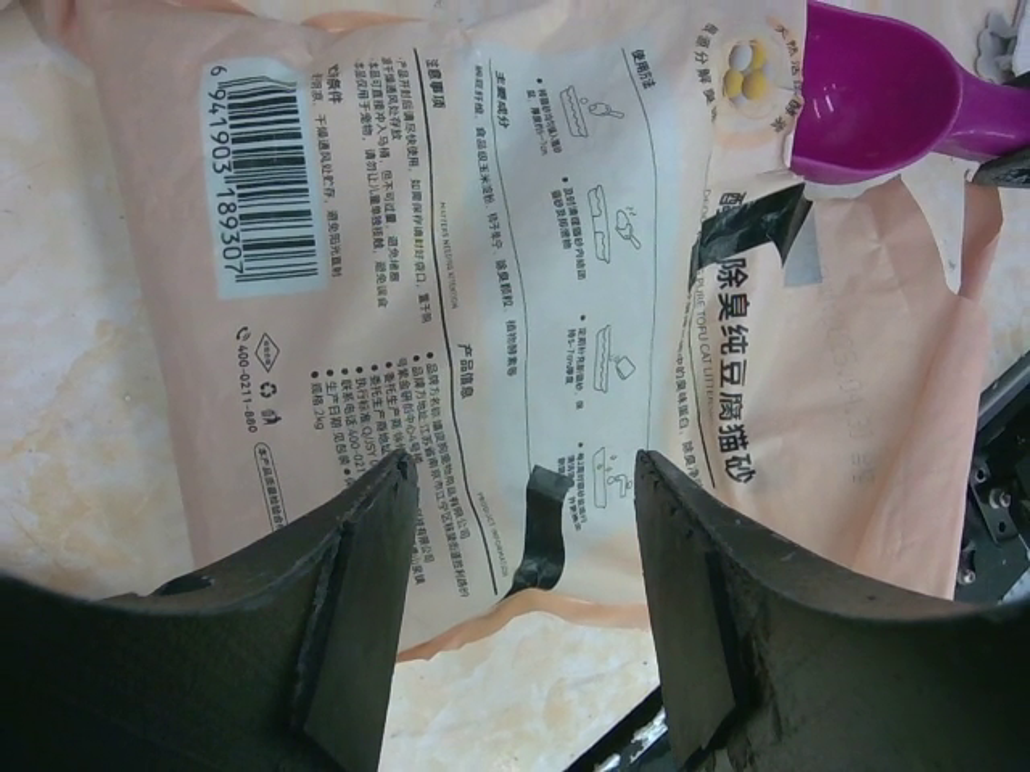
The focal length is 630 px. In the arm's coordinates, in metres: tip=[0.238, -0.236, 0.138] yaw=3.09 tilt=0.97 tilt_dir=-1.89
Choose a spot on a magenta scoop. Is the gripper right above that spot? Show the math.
Magenta scoop: pixel (889, 97)
Spot straight below the gripper: (470, 455)
Gap right in the picture ≈ 0.161 m
Gap up in the picture ≈ 0.134 m
Picture right, in the arm's axes = (cos(yaw), sin(yaw)) = (cos(3.09), sin(3.09)) = (-0.999, 0.052)
Picture up, in the arm's axes = (-sin(yaw), cos(yaw)) = (-0.052, -0.999)
Move = gap right * picture right + gap up * picture up = 0.161 * (-0.999, 0.052) + 0.134 * (-0.052, -0.999) = (-0.168, -0.125) m
Target = tip + move = (0.238, -0.236) + (-0.168, -0.125) = (0.070, -0.361) m
Distance to move = sqrt((-0.168)^2 + (-0.125)^2) = 0.209 m
Lined up (within 0.02 m)? 0.209 >= 0.02, so no
